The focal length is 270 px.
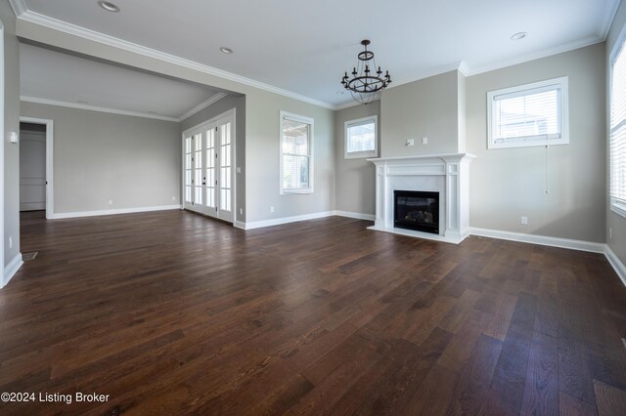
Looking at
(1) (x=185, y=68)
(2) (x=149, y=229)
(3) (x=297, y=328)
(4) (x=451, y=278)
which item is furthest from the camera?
(2) (x=149, y=229)

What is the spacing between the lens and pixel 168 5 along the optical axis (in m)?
2.97

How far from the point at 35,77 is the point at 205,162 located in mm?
3368

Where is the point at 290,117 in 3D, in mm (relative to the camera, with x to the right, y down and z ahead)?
(-519, -2043, 6031)

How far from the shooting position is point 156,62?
4.02m

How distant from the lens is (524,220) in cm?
420

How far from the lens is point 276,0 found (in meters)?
2.91

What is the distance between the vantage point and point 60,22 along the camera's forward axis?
3.22 m

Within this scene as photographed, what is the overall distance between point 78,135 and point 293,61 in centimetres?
619

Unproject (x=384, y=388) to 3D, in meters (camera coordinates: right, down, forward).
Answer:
(0.35, 0.87, 1.28)

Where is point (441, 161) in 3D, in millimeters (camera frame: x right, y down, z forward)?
(2154, -778, 4473)

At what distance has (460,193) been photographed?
14.1 feet

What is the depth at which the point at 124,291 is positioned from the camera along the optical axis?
2400 millimetres

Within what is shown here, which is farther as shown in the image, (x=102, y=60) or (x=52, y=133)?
(x=52, y=133)

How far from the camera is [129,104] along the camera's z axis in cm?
673

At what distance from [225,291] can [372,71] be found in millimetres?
4331

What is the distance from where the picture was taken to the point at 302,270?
2.93 metres

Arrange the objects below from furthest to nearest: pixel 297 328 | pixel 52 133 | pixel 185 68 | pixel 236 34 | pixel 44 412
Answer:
1. pixel 52 133
2. pixel 185 68
3. pixel 236 34
4. pixel 297 328
5. pixel 44 412

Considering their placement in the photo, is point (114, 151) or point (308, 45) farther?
point (114, 151)

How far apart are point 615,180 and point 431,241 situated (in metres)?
2.18

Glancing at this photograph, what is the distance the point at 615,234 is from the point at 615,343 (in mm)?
2241

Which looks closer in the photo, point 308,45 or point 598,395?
point 598,395

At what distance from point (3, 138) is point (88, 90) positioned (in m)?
4.30
